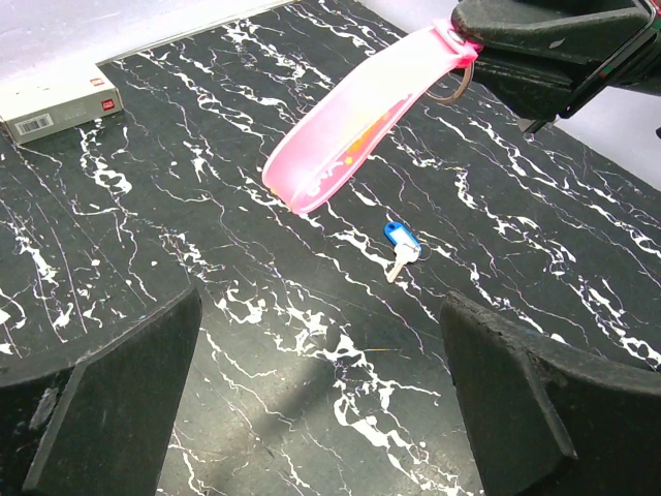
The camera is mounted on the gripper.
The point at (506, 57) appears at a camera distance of 16 cm.
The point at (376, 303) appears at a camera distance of 38 cm.
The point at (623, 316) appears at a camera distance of 42 cm.
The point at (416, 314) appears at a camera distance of 38 cm.
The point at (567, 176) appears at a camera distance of 53 cm.
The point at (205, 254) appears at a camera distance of 38 cm.
